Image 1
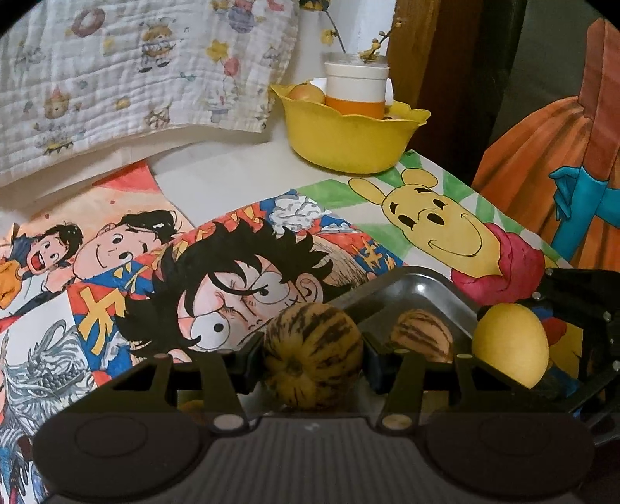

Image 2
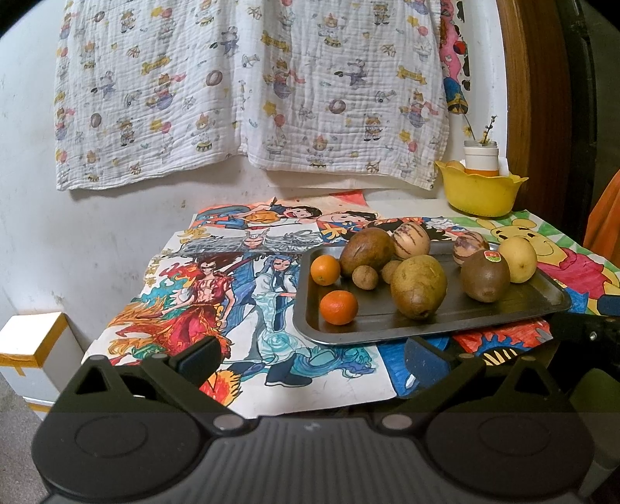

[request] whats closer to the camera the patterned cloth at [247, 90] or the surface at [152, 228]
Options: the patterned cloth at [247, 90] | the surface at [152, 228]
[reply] the patterned cloth at [247, 90]
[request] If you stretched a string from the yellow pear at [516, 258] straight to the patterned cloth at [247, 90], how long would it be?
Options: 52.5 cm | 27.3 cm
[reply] 52.5 cm
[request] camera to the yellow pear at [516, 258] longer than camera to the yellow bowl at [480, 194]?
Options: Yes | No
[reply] No
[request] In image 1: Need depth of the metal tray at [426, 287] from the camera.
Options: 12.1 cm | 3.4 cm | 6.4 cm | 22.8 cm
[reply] 22.8 cm
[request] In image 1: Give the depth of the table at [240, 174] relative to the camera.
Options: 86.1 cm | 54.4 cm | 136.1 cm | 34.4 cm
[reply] 34.4 cm
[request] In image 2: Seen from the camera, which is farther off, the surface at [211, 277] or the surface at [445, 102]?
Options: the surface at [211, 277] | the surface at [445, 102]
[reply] the surface at [445, 102]
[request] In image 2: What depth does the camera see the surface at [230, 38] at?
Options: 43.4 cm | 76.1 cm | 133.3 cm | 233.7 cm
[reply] 43.4 cm
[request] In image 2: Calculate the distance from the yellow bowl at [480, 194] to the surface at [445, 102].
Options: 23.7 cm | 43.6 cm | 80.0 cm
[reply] 23.7 cm
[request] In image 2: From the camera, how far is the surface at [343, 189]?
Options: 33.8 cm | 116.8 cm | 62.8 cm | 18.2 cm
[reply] 62.8 cm
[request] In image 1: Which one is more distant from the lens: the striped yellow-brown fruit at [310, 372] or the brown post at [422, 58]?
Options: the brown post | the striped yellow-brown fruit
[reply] the brown post
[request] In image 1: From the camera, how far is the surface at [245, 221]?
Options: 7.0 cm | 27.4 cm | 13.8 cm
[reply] 27.4 cm
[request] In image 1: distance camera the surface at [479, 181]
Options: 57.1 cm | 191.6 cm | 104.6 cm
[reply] 57.1 cm
